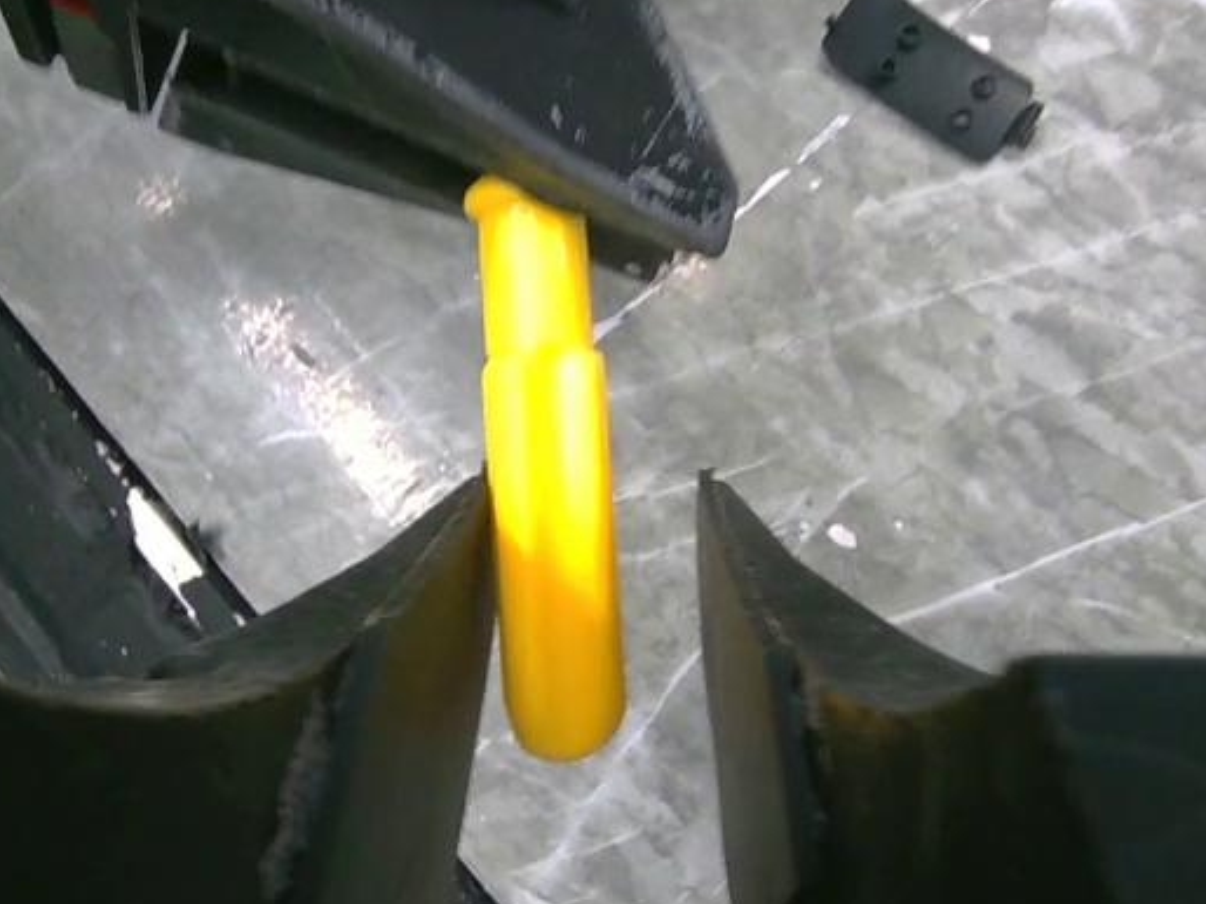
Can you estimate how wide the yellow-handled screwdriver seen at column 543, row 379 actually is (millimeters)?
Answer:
17 millimeters
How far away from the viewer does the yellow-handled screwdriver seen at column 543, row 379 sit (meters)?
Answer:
0.126 meters
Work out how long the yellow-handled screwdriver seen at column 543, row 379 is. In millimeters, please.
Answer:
79 millimeters
